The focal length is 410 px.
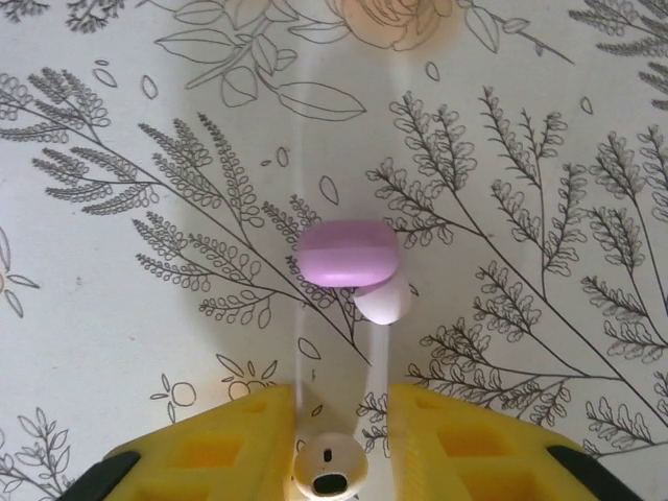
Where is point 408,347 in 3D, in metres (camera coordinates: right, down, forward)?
(0.017, 0.023, 0.095)

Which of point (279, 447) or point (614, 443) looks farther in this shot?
point (614, 443)

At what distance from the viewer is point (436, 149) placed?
0.10 meters

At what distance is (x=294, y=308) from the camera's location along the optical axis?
94 millimetres

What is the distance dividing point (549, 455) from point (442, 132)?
0.224 ft

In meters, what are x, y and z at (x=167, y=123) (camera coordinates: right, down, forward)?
(-0.039, -0.029, 0.093)

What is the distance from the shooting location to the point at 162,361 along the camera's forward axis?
0.307ft

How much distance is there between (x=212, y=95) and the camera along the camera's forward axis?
0.307 ft

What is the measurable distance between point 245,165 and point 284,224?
0.054 feet

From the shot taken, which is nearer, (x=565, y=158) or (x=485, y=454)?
(x=485, y=454)

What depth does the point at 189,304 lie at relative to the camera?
3.69 inches

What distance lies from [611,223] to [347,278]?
66 mm

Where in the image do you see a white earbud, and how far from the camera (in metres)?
(329, 473), 0.087 metres

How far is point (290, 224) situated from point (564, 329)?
6.9 centimetres

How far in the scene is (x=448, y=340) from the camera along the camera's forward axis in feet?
0.31

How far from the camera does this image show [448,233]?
0.10 metres

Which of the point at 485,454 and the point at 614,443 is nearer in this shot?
the point at 485,454

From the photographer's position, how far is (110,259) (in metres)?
0.09
